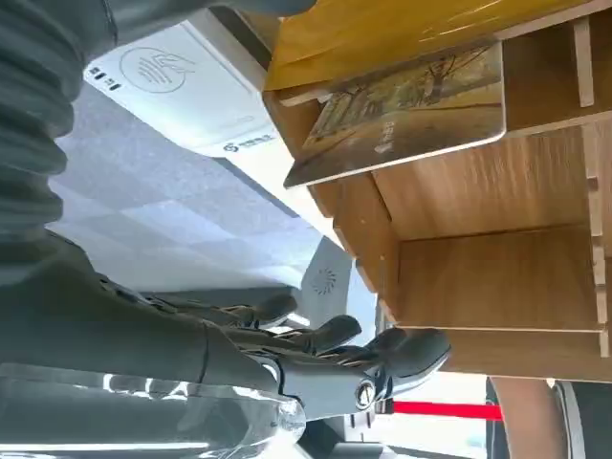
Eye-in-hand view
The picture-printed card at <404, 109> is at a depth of eleven centimetres.
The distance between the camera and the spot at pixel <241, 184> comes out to two hundred four centimetres.
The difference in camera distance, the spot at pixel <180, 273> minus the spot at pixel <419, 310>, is three hundred sixty-four centimetres.
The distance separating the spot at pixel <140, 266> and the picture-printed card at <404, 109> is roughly three hundred ninety-six centimetres.
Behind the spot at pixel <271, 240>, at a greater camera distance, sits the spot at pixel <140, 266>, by one hundred eight centimetres.
